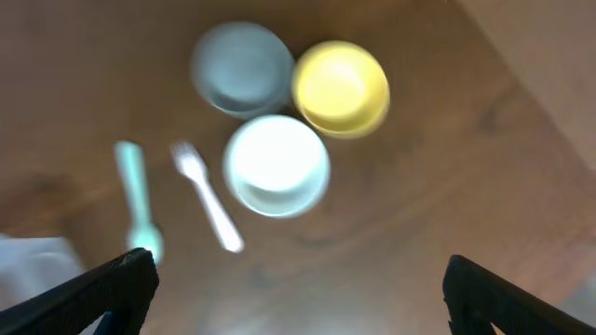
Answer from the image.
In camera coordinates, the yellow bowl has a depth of 42.2 centimeters.
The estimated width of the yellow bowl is 12.5 centimeters.
